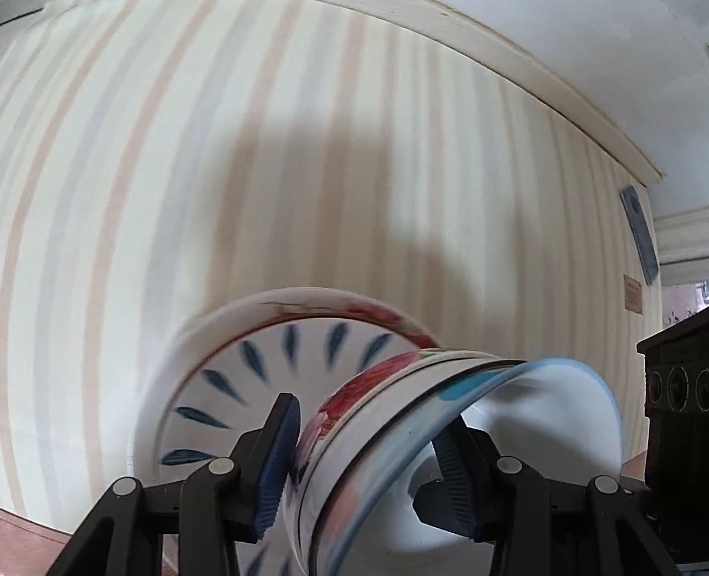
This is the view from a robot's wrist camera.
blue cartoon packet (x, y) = not visible
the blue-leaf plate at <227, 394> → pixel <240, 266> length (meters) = 0.078
